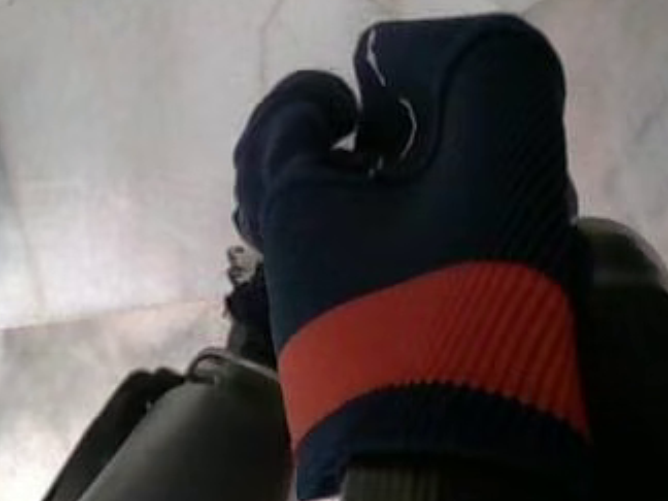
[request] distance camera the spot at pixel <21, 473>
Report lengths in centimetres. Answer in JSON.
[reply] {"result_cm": 69.5}
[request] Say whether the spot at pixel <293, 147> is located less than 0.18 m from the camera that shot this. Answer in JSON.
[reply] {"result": true}
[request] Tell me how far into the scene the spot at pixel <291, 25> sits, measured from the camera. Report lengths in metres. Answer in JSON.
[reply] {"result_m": 0.623}
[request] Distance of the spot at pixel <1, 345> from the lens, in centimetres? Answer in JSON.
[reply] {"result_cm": 67.4}
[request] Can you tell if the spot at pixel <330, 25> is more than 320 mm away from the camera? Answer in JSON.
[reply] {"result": true}
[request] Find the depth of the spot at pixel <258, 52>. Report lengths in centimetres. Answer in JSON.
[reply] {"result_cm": 62.7}
